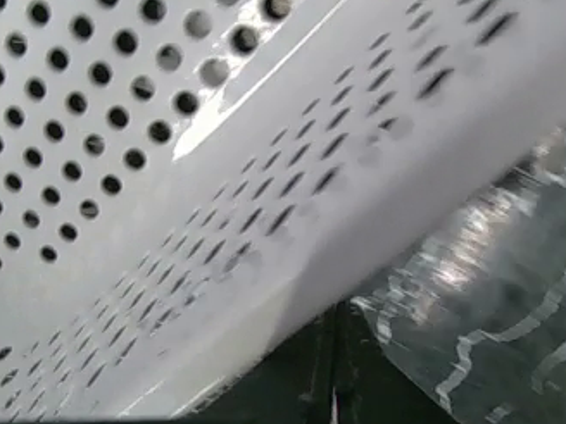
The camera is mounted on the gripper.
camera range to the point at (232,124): 0.180 m
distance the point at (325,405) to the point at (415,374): 0.122 m
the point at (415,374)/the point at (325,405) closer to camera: the point at (325,405)
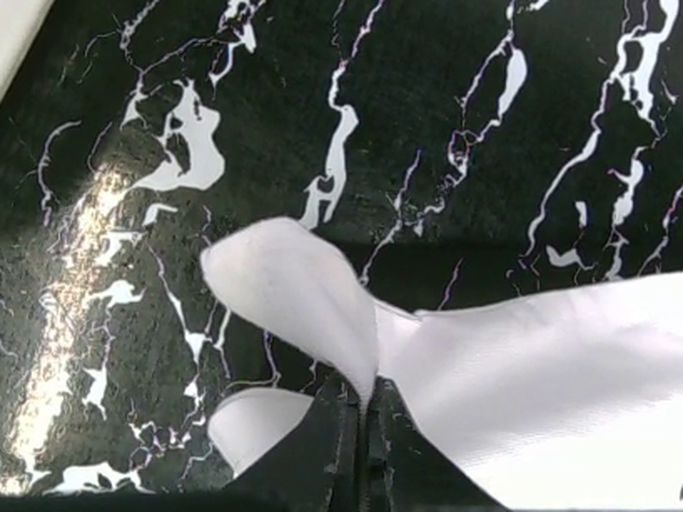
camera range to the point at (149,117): 0.248 m
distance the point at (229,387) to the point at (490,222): 0.128 m
